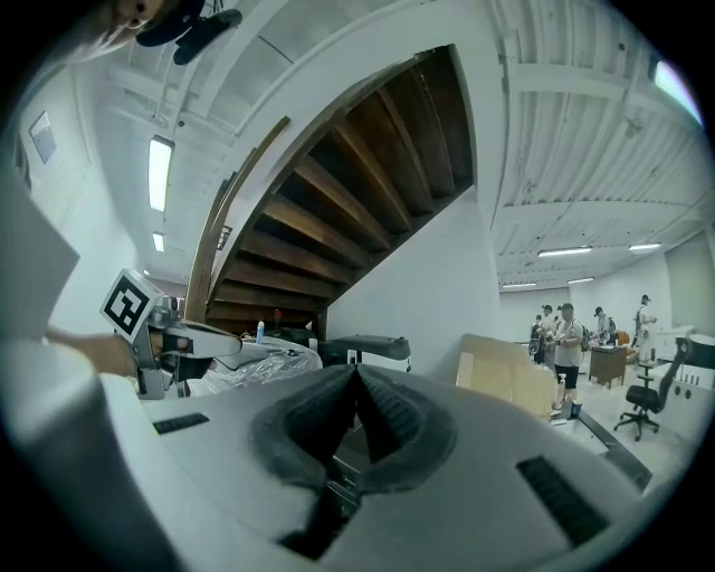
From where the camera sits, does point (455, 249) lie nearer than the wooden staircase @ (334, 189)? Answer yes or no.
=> no
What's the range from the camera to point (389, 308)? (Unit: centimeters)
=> 161.9
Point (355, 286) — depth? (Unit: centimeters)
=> 184.6
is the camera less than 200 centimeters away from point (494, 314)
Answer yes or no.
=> yes
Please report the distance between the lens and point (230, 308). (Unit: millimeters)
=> 1325
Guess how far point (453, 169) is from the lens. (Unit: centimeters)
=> 119.6
